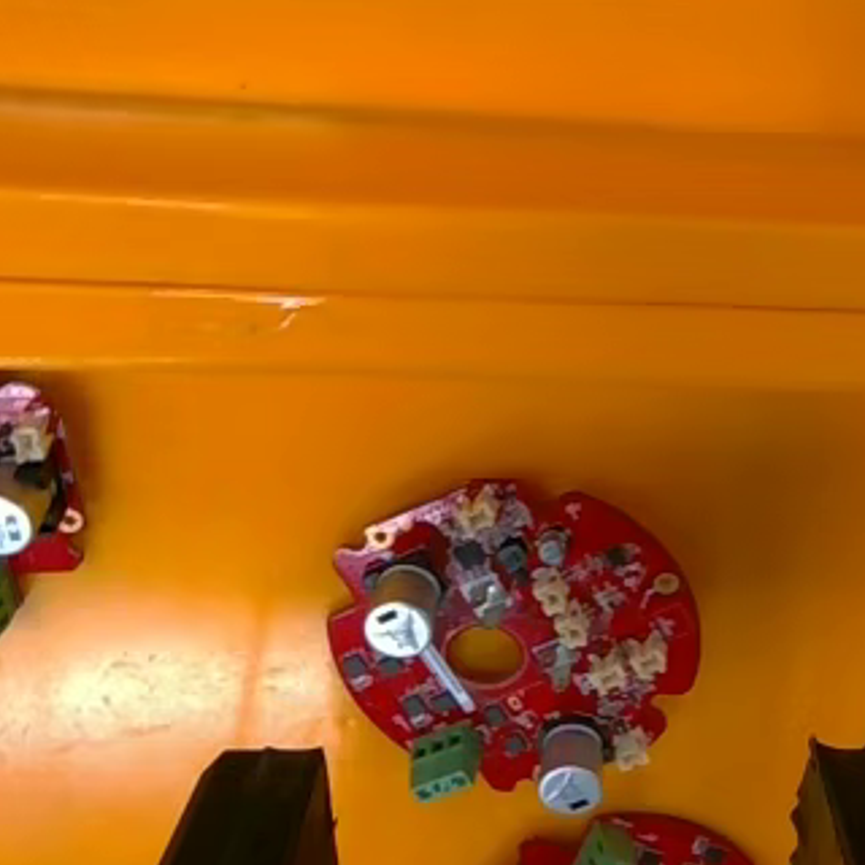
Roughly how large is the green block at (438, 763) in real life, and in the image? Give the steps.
Physical span ≈ 1.7 cm
Edge pixels: (412, 763), (479, 763)
Apparent span = 479 − 412 = 67 px
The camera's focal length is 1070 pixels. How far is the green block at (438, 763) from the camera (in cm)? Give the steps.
Depth = focal length × physical span / apparent span = 1070 × 1.7 / 67 = 27.1 cm
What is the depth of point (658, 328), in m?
0.182
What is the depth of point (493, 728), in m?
0.273
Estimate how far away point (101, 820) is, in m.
0.274
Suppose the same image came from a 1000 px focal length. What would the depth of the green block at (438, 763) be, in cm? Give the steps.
Depth = focal length × physical span / apparent span = 1000 × 1.7 / 67 = 25.4 cm
